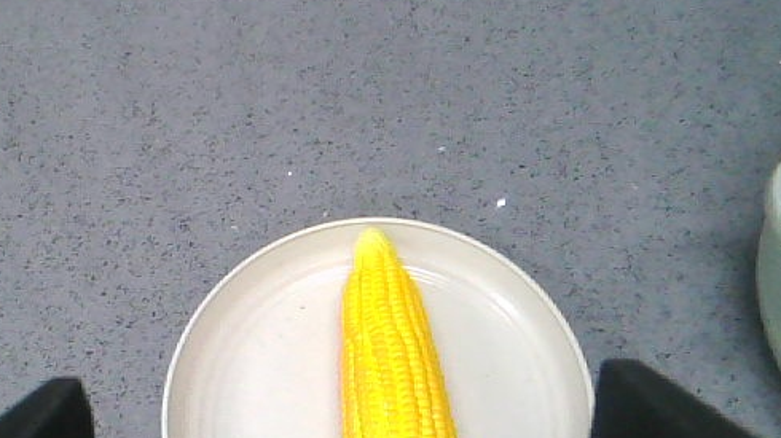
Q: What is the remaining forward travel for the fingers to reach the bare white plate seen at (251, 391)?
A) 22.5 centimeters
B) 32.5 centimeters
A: A
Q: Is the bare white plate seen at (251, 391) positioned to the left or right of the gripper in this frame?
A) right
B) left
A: B
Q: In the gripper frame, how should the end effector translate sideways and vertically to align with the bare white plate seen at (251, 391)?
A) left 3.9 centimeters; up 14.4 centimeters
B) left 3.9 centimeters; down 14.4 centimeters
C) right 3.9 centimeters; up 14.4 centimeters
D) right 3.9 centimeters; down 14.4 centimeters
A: B
